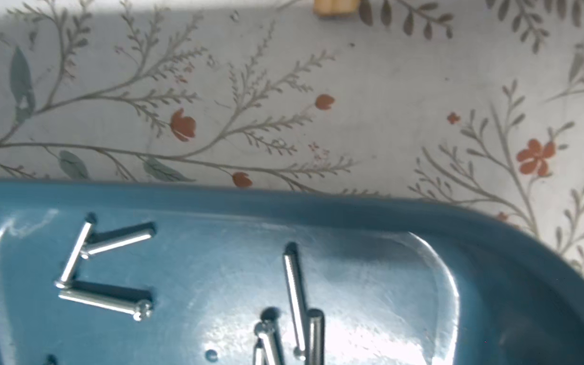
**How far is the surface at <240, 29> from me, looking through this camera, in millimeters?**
135 millimeters

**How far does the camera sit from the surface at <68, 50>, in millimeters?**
150 millimeters

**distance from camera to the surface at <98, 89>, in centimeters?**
14.9 centimeters

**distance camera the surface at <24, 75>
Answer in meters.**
0.155 meters

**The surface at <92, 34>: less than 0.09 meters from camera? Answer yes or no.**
no

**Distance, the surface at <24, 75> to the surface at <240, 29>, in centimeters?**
9.9 centimeters

